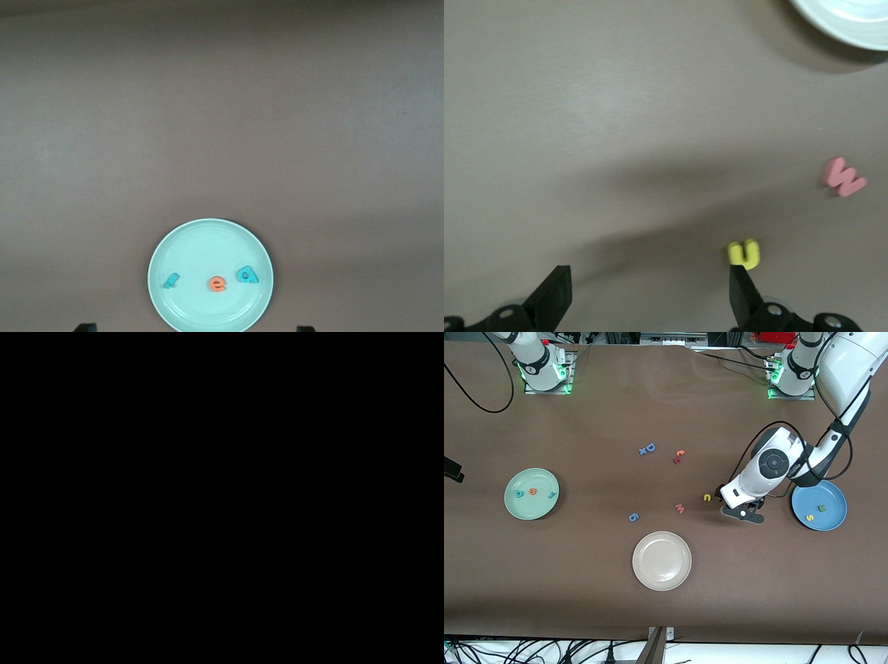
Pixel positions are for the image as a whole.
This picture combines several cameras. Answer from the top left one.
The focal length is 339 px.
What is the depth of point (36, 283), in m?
0.563
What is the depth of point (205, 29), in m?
0.516
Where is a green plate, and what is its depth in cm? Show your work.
Pixel: (212, 318)
Edges: (147, 279), (274, 279)
Apparent size = 274 - 147 = 127 px
Actual size ≈ 20.0 cm
Depth = focal length * actual size / apparent size = 339 * 20.0 / 127 = 53.4 cm
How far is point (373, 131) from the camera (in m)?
0.528
